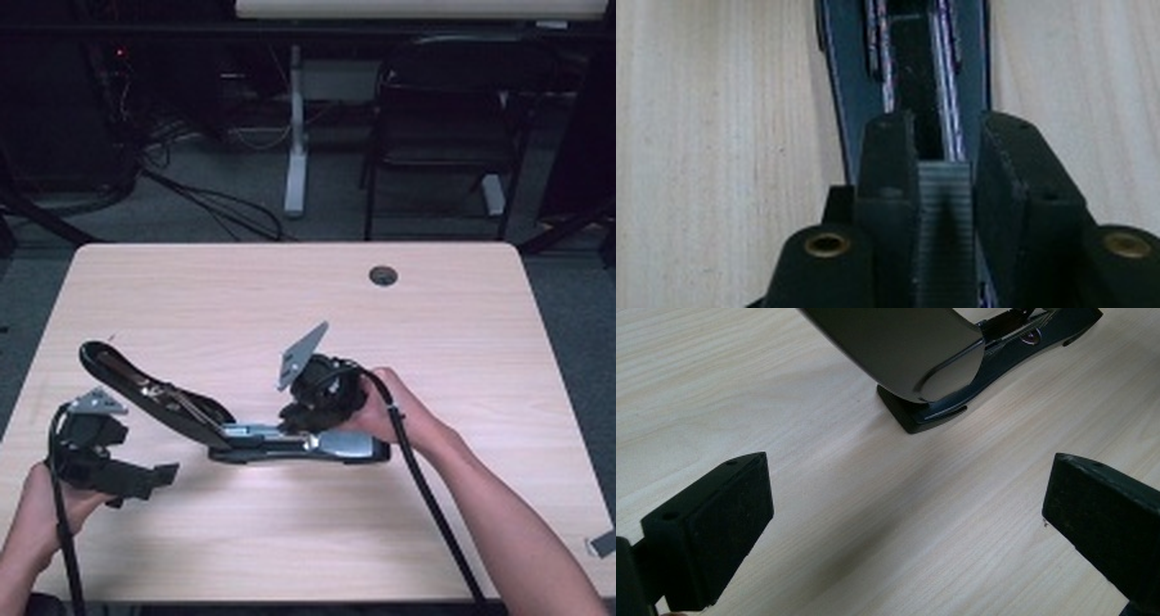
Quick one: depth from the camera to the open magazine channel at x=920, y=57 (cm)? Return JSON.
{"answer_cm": 13.8}
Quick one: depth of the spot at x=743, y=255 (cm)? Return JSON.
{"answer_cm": 16.2}
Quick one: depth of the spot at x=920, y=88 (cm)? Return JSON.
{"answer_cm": 13.0}
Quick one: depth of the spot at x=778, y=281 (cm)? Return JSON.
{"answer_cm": 6.6}
